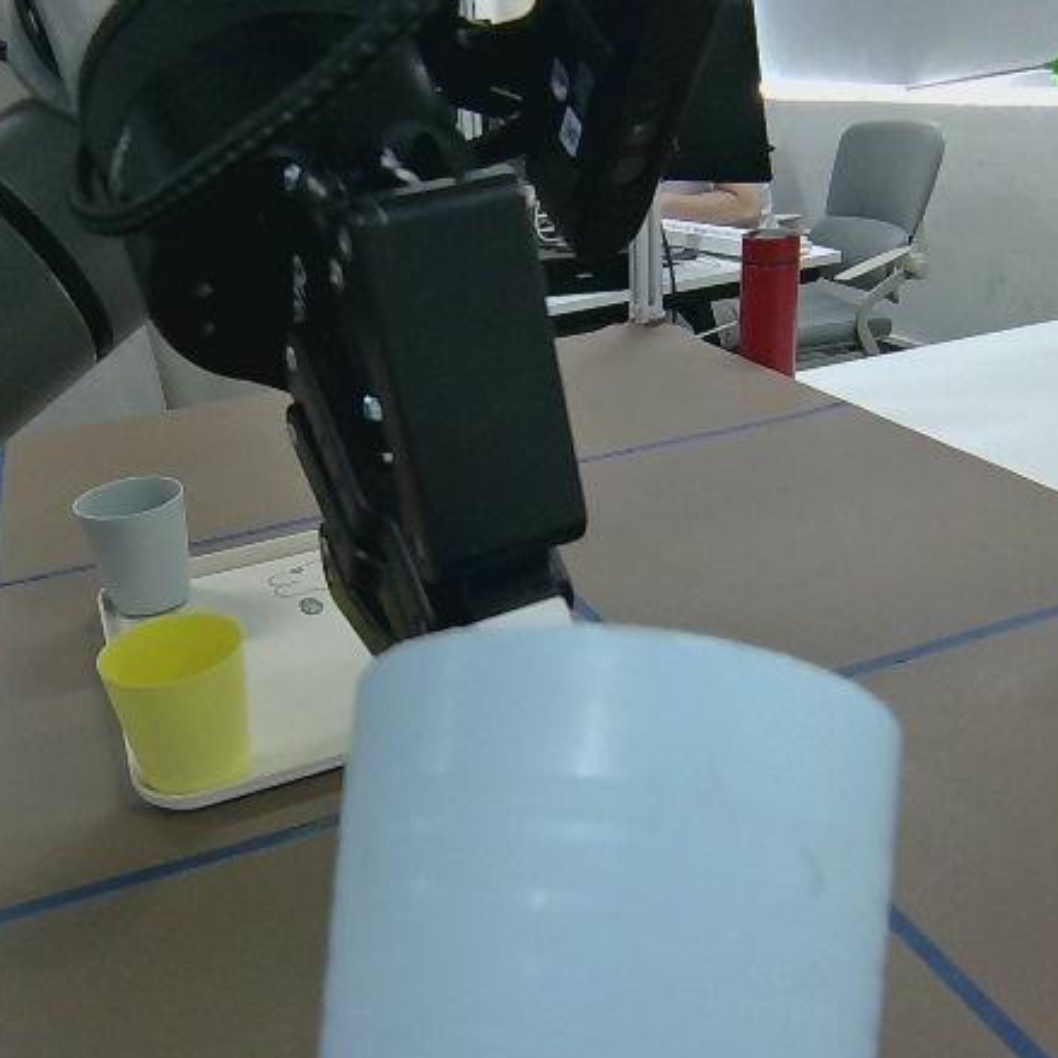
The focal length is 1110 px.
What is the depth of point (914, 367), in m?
1.478
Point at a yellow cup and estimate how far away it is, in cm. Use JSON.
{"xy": [174, 680], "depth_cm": 62.4}
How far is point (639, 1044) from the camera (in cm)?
9.3
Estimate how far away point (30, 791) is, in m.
0.631
